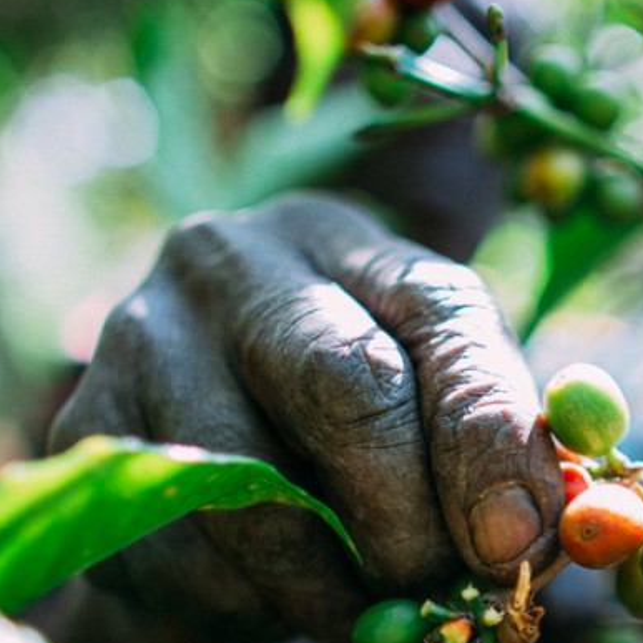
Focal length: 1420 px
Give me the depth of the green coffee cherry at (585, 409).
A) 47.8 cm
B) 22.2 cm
B) 22.2 cm
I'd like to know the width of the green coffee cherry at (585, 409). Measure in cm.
1.3 cm.
